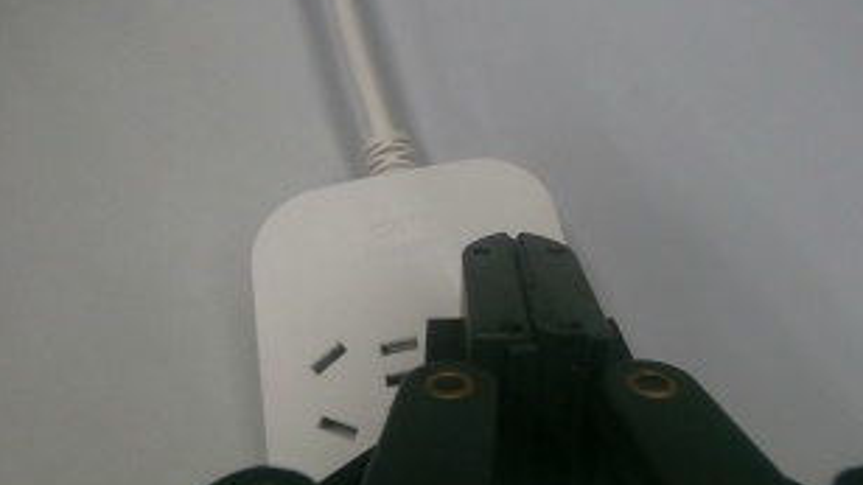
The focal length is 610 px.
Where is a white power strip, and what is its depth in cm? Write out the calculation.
Position in the image: (354, 262)
Opposite edges: (264, 391), (478, 161)
Size in the image = sqrt((478 - 264)^2 + (391 - 161)^2) = 314 px
True size: about 6.6 cm
Depth = focal length * true size / size in the image = 610 * 6.6 / 314 = 12.8 cm
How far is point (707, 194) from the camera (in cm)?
16.9
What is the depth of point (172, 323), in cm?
15.8
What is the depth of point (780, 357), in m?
0.152
